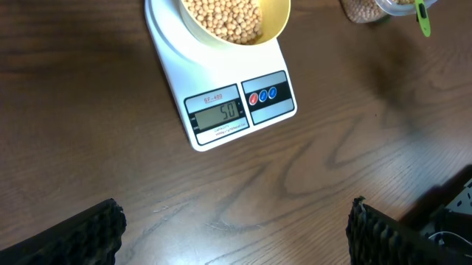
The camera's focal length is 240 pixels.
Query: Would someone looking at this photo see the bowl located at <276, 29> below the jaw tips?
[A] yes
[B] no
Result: [B] no
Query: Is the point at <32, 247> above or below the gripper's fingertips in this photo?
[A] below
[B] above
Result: [A] below
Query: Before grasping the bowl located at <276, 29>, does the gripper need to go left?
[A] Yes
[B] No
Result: [B] No
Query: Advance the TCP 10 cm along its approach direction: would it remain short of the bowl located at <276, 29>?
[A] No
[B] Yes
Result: [B] Yes
